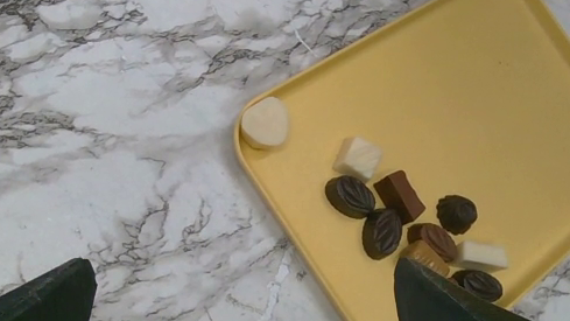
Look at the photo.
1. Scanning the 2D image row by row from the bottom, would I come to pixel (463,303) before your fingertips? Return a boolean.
True.
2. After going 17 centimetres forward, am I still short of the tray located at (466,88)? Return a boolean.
True
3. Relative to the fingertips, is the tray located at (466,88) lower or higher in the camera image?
Higher.
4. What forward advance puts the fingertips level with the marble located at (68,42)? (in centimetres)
About 21.2 centimetres.
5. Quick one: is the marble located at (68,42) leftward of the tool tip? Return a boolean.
True
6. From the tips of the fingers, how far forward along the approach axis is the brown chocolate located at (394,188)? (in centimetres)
About 14.8 centimetres.
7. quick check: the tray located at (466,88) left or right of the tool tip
Right.
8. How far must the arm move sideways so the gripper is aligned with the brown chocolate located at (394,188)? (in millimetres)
96 millimetres to the right.
